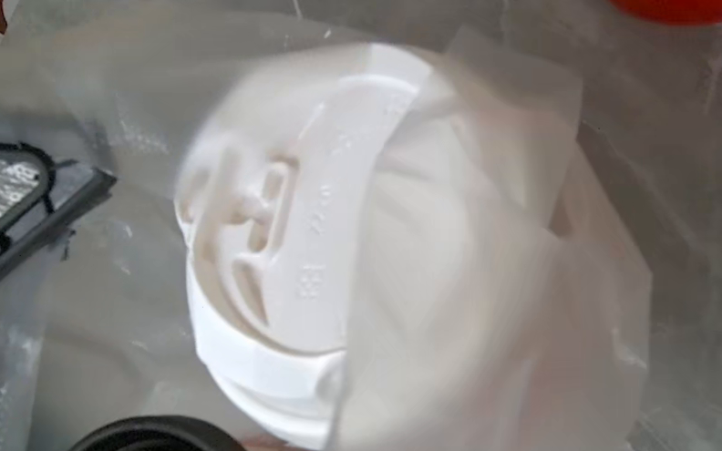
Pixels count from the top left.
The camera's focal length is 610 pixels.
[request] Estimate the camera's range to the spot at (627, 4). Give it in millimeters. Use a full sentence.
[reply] The estimated depth of the spot at (627, 4) from the camera is 297 mm.
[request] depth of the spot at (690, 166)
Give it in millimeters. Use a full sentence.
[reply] From the viewpoint of this photo, the spot at (690, 166) is 274 mm away.
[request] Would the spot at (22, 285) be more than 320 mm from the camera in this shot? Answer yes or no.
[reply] no
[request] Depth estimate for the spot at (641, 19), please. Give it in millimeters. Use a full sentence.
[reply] By my estimate, the spot at (641, 19) is 299 mm from the camera.
